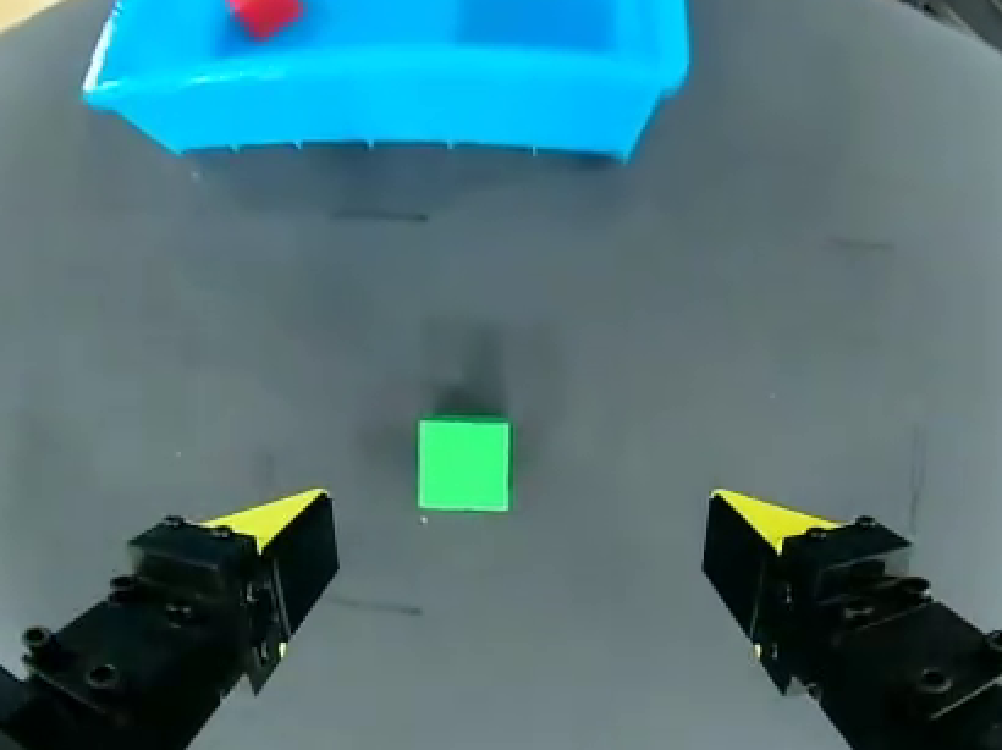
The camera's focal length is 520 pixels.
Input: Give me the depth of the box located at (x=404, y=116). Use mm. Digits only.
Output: 173
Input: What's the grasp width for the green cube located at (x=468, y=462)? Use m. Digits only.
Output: 0.029
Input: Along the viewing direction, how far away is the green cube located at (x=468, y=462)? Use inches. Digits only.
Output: 6.2
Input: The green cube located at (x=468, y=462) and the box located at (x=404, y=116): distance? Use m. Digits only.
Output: 0.123
